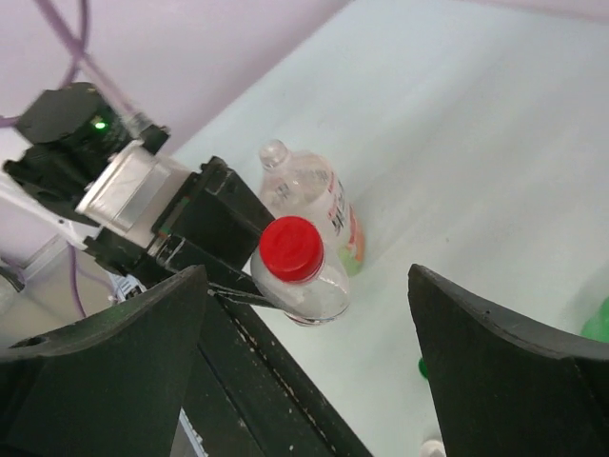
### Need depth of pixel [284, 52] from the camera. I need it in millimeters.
890 millimeters.

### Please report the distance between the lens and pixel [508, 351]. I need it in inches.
2.9 inches.

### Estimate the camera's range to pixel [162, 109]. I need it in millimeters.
785 millimeters.

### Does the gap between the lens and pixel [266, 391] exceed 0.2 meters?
Yes.

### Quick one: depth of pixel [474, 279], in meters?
0.445 meters.

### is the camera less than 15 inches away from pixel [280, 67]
No.

